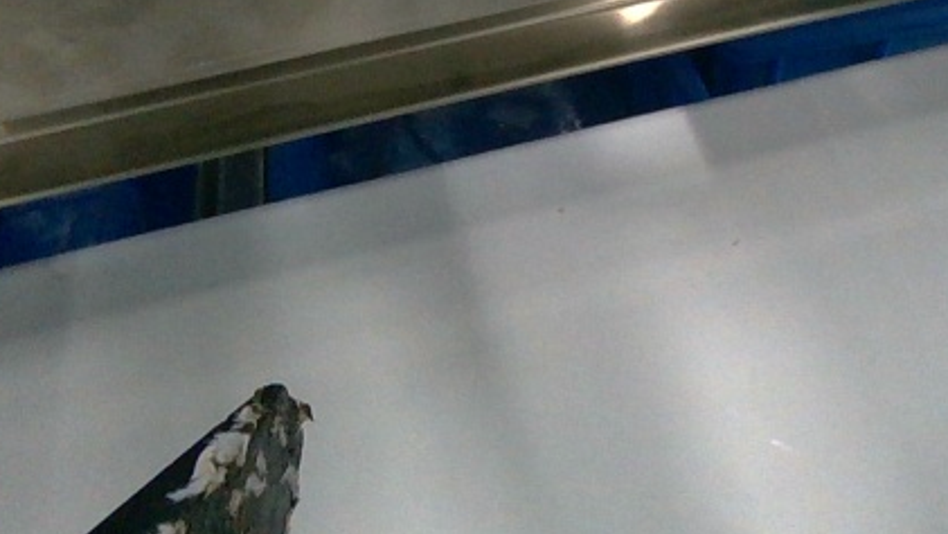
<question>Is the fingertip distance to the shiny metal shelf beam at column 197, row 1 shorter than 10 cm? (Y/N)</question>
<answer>N.</answer>
